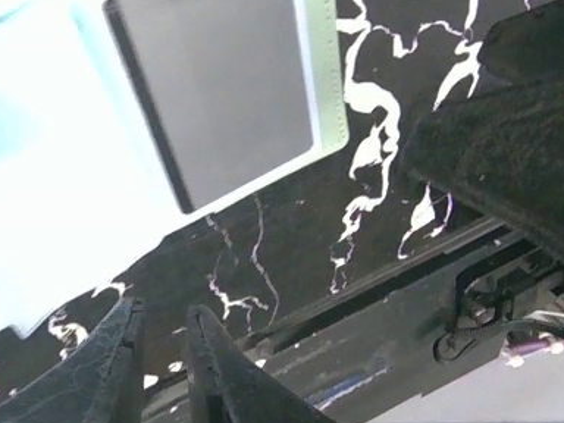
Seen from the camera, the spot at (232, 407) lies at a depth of 8.3 cm.
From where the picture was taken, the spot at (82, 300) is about 23.3 cm away.
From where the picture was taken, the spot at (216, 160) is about 21.4 cm away.
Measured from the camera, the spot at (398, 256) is 32.7 cm away.
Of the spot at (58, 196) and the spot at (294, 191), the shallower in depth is the spot at (58, 196).
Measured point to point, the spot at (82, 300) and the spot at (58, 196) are 6.0 cm apart.
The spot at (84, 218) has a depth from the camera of 19.7 cm.
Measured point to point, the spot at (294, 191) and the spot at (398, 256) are 9.1 cm apart.
